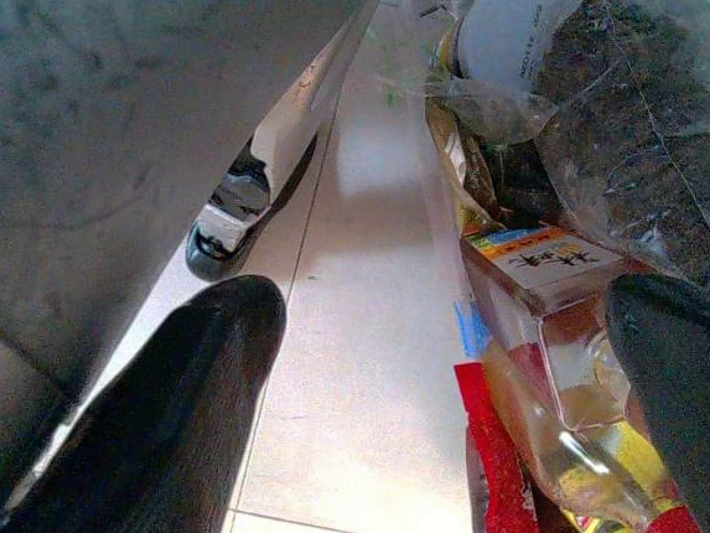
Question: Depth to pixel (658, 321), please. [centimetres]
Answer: Somewhere near 8.4 centimetres.

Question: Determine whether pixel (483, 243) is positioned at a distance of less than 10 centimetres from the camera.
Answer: No.

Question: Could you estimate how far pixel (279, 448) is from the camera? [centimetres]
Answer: I'd say 58.4 centimetres.

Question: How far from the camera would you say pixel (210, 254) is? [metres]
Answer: Its depth is about 0.562 metres.

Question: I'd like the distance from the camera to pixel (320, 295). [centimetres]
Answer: Its depth is about 58.6 centimetres.

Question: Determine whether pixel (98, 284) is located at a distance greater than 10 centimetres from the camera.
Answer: No.

